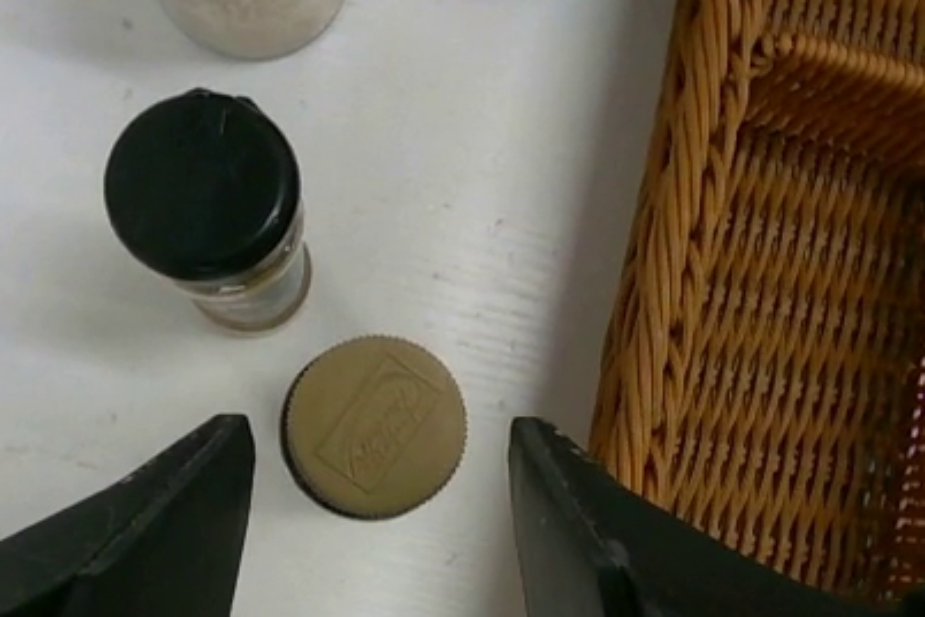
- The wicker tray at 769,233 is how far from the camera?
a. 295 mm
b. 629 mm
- a
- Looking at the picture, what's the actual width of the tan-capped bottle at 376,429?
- 27 mm
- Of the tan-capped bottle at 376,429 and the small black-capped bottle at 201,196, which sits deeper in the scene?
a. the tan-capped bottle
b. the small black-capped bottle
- b
